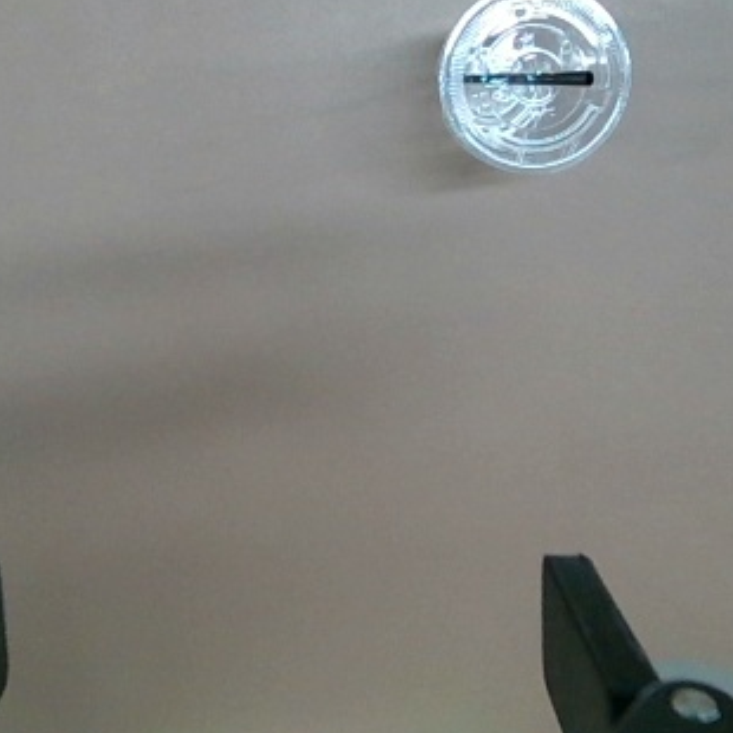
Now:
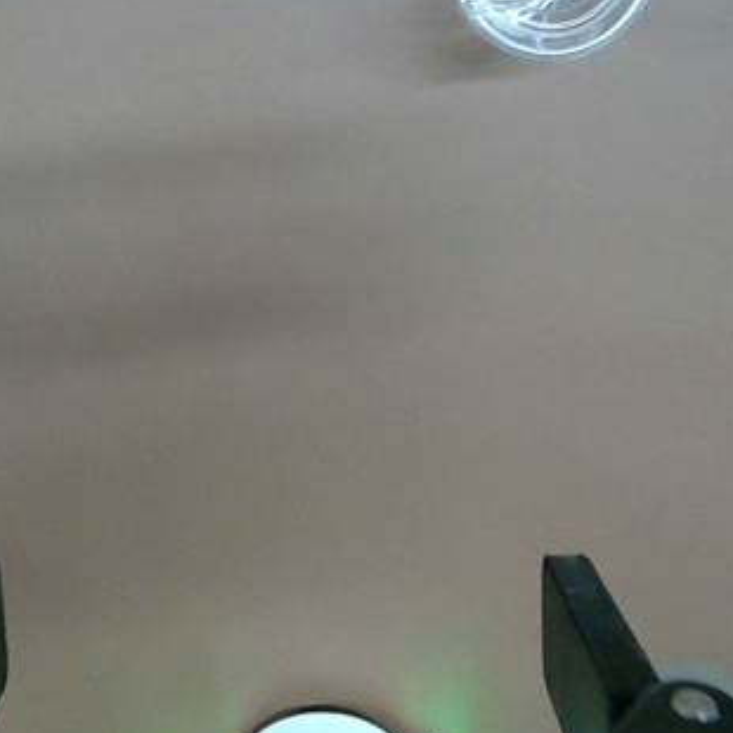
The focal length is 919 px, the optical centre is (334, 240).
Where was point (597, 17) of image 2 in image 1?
[575, 133]
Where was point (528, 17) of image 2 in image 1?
[510, 133]
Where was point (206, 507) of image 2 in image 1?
[210, 606]
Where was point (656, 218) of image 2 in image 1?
[642, 318]
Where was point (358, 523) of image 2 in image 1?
[360, 623]
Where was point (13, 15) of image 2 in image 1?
[34, 131]
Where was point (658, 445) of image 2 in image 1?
[654, 542]
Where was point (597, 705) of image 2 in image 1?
on the gripper
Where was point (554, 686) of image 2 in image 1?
on the gripper
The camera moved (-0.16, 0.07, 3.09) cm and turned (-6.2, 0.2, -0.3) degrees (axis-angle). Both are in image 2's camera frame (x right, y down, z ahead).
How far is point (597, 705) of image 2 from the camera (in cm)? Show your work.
Match in image 1: it moves with the camera, so can't triangulate
Estimated depth ≈ 11.8 cm
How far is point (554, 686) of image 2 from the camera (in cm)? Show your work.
Match in image 1: it moves with the camera, so can't triangulate
Estimated depth ≈ 14.1 cm
